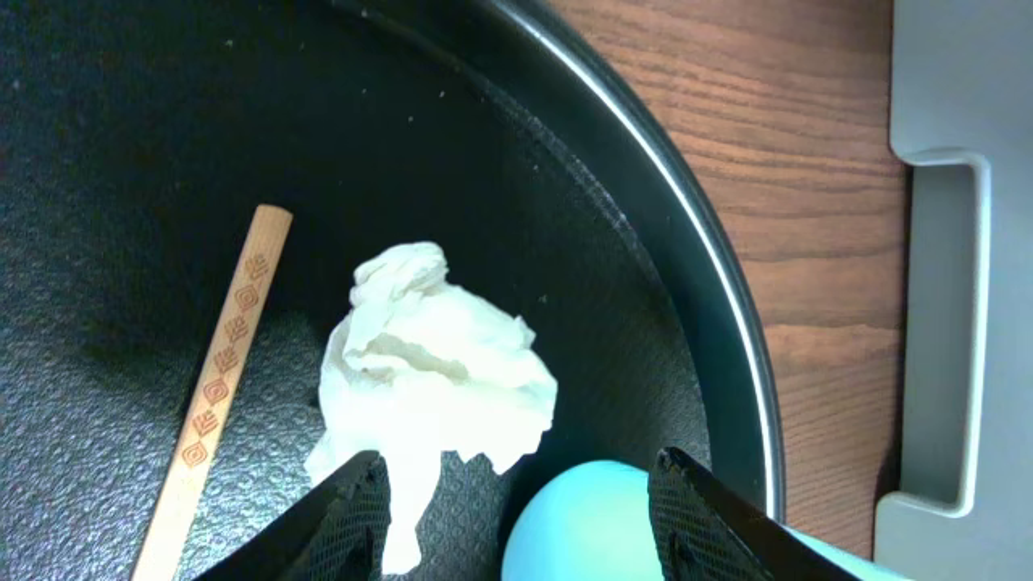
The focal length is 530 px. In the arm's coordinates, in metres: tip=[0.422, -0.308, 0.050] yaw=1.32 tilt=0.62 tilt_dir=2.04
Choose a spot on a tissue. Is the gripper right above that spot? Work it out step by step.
Tissue: pixel (436, 381)
Spot straight below the gripper: (468, 440)
Gap right in the picture ≈ -0.006 m
Gap up in the picture ≈ 0.013 m
Picture right, in the arm's axes = (cos(yaw), sin(yaw)) = (cos(1.32), sin(1.32)) = (0.248, 0.969)
Picture up, in the arm's axes = (-sin(yaw), cos(yaw)) = (-0.969, 0.248)
Move = gap right × picture right + gap up × picture up = -0.006 × (0.248, 0.969) + 0.013 × (-0.969, 0.248) = (-0.014, -0.003) m
Target = tip + move = (0.422, -0.308) + (-0.014, -0.003) = (0.408, -0.311) m
Length of the move = √((-0.014)² + (-0.003)²) = 0.014 m
Lined up (within 0.02 m)? 0.014 < 0.02, so yes
